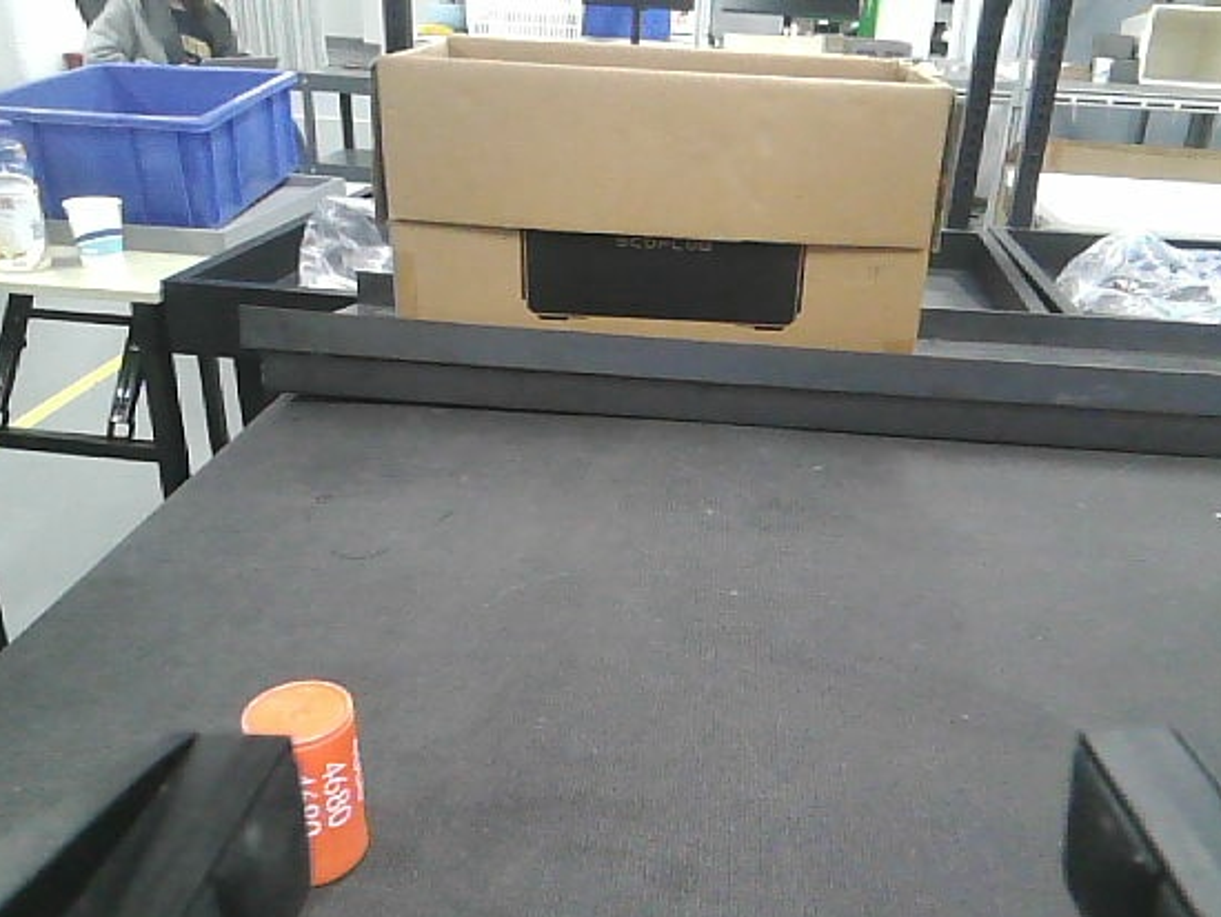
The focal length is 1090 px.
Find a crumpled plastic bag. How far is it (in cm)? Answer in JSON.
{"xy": [1153, 278], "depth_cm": 118.5}
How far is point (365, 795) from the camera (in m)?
0.517
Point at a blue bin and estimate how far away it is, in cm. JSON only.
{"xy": [152, 140], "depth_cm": 153.7}
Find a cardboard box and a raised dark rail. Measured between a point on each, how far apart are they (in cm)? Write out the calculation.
Cardboard box: at (658, 196), depth: about 91.4 cm
Raised dark rail: at (833, 389), depth: about 92.8 cm
Offset across the image: about 21.8 cm
Depth offset = 92.8 - 91.4 = 1.4 cm
Distance = sqrt(offset across the image^2 + depth offset^2) = sqrt(21.8^2 + 1.4^2) = 21.8 cm
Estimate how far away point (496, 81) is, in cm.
87.7
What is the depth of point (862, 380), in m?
0.918
